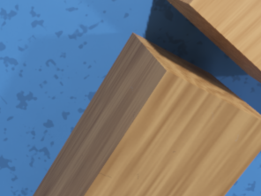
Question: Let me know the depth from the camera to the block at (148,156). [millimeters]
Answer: about 124 mm

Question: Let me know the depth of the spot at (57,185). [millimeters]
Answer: about 155 mm

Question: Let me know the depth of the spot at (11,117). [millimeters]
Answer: about 165 mm

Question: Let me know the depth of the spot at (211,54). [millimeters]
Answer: about 170 mm

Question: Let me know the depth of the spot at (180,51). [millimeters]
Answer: about 167 mm

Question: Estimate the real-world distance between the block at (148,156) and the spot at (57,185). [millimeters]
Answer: about 51 mm

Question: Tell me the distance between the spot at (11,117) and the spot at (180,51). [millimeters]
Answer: about 82 mm

